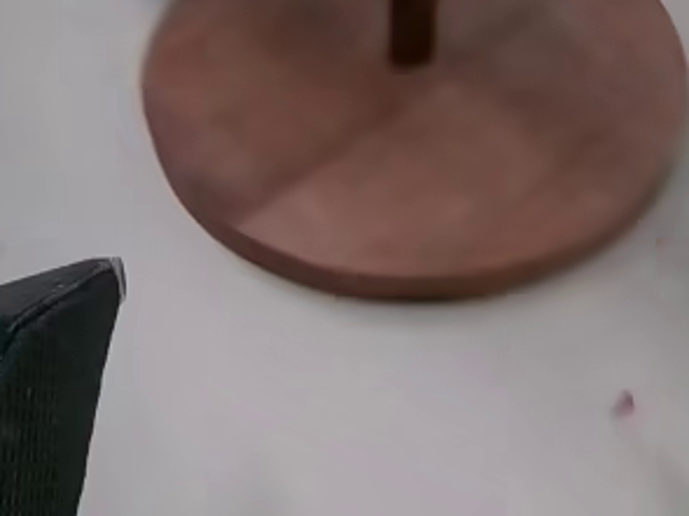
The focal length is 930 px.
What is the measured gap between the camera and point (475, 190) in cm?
20.4

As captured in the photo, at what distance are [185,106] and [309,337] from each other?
68 millimetres

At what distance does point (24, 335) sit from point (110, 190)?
0.500 feet

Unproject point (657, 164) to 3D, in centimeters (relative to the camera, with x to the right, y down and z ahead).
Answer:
(7.1, -2.1, 20.6)

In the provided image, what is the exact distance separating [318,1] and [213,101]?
4.5 cm

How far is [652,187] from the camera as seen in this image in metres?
0.203

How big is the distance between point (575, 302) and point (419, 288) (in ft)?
0.112

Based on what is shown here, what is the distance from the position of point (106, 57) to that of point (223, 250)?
0.257ft

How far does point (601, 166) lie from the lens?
0.206 meters

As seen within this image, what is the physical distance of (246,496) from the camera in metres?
0.177

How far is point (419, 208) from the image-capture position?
0.202 m

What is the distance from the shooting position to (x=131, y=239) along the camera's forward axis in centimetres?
21.5

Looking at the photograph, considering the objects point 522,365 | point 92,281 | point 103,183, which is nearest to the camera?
point 92,281

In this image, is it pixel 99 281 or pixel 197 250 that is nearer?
pixel 99 281

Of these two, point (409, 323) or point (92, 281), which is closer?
point (92, 281)

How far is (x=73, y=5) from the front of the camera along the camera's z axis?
26.7 cm

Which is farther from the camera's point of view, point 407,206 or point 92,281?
point 407,206

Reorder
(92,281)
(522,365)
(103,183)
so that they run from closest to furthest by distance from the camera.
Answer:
(92,281) → (522,365) → (103,183)

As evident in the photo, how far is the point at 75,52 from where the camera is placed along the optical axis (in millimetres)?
255

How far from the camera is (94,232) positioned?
0.217m

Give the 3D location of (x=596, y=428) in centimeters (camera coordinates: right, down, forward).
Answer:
(4.9, 3.3, 18.2)

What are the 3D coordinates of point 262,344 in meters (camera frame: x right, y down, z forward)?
(-0.017, 0.018, 0.196)

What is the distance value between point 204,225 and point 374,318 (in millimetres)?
44
